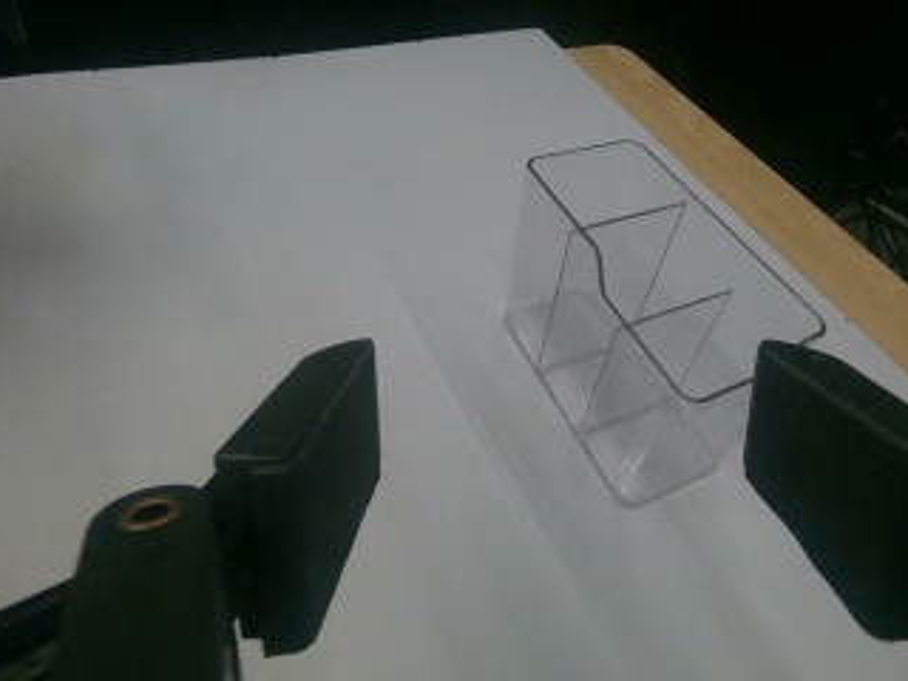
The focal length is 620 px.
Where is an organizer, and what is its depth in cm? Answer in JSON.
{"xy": [639, 347], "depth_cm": 22.7}
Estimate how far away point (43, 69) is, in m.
0.49
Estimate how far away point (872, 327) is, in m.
0.41
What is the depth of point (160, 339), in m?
0.31
